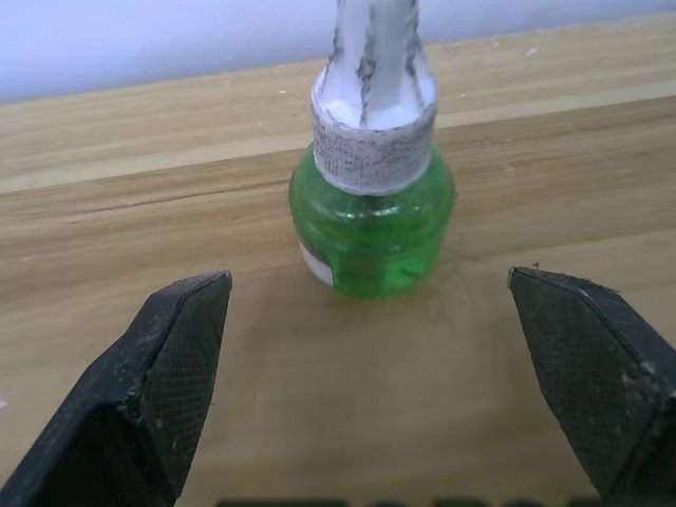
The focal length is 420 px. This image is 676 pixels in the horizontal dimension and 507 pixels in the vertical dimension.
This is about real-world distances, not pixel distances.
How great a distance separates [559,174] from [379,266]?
8.1cm

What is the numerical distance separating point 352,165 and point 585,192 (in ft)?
0.31

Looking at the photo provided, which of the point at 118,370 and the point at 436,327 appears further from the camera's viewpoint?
the point at 436,327

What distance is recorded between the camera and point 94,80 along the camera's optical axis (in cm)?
19.8

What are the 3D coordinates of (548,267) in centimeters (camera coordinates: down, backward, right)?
(0.5, -12.4, 6.4)

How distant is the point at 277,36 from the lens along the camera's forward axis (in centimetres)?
19.7

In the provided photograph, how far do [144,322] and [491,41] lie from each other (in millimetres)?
205

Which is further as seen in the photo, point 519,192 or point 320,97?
point 519,192

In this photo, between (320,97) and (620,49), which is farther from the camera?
(620,49)

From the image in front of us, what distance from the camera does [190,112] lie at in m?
0.19

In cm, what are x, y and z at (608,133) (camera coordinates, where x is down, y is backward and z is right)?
(-4.4, -15.7, 10.3)

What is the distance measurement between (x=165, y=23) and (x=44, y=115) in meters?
0.07

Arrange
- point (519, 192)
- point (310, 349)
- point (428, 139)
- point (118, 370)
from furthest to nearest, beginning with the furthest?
point (519, 192), point (310, 349), point (428, 139), point (118, 370)

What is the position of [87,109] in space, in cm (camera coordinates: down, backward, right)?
(-6.5, -19.2, -11.3)

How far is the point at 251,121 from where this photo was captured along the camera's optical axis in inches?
7.01

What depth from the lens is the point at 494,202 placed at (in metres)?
0.14

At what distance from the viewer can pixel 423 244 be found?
11.0 cm

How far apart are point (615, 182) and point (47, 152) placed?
22.0 centimetres

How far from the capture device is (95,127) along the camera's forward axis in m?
0.18

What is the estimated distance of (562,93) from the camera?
6.82 inches

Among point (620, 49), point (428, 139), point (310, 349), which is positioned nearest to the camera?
point (428, 139)

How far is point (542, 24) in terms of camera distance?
0.21m

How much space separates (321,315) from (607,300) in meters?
0.07
